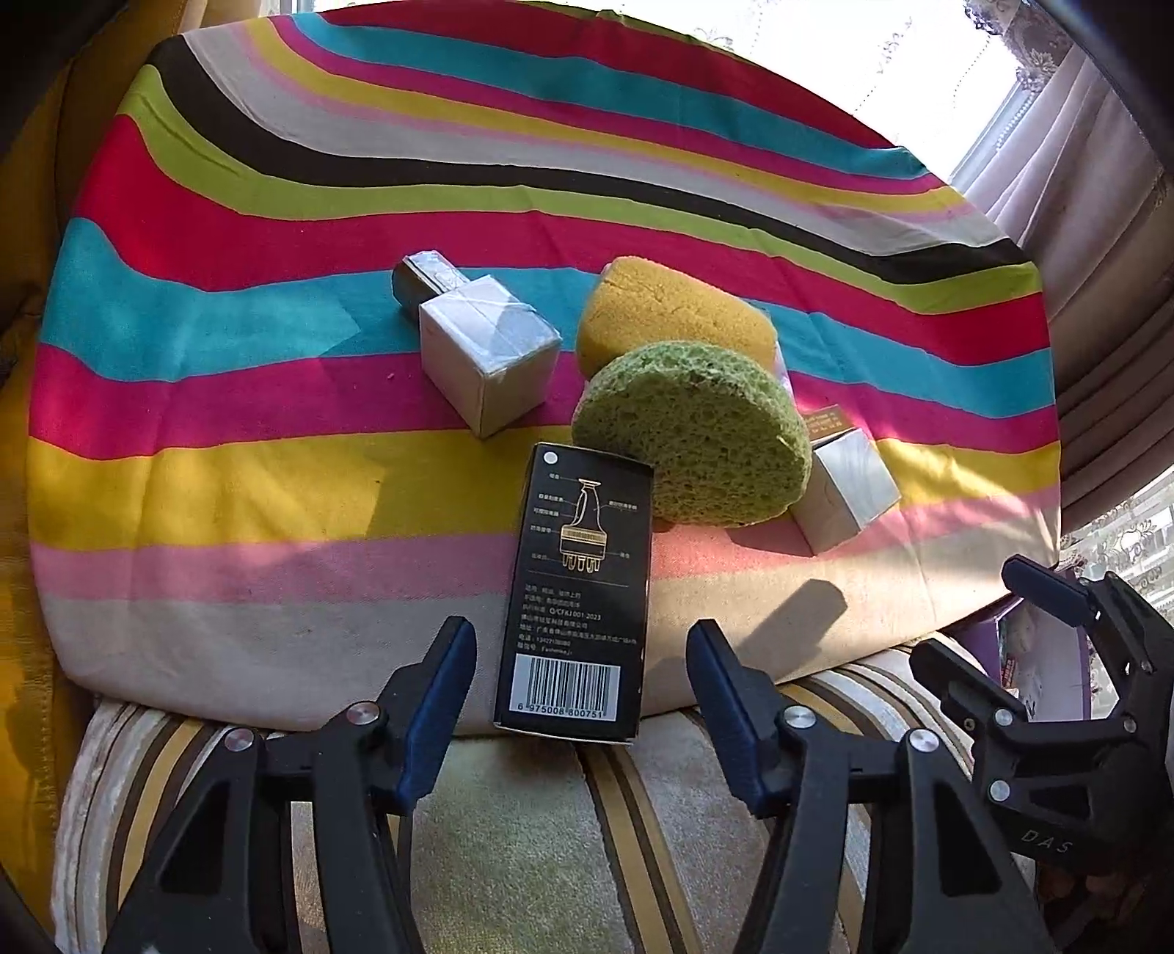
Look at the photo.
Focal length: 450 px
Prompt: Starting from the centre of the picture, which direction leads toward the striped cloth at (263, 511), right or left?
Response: Left

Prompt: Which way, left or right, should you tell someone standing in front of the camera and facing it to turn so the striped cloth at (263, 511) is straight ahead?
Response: Right

